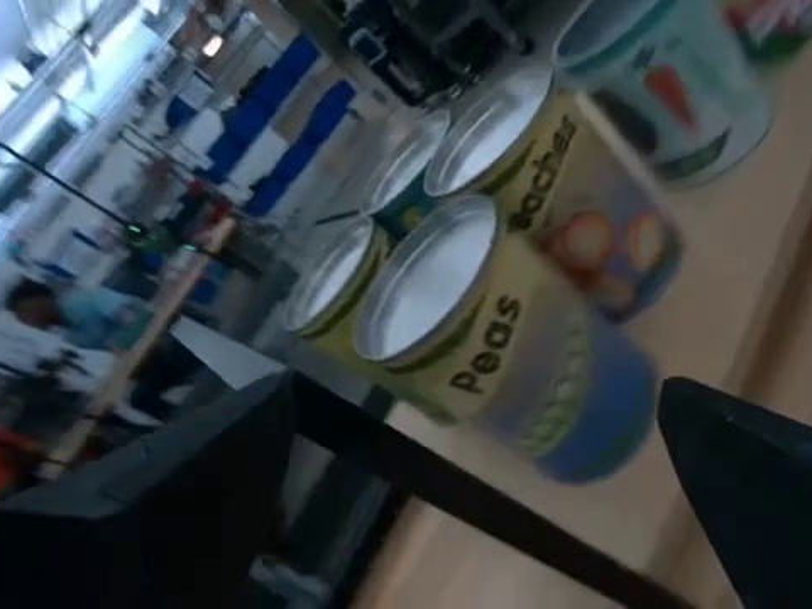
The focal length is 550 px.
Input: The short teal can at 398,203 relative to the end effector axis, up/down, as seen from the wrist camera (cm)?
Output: Up: 1.4 centimetres
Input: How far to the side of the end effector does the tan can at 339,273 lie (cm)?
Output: Left: 5.8 centimetres
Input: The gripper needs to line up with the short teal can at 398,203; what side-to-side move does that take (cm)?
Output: Left: 3.1 centimetres
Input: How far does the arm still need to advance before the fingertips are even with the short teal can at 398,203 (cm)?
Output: 16.6 centimetres
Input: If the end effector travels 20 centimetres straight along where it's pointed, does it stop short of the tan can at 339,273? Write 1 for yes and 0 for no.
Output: 0
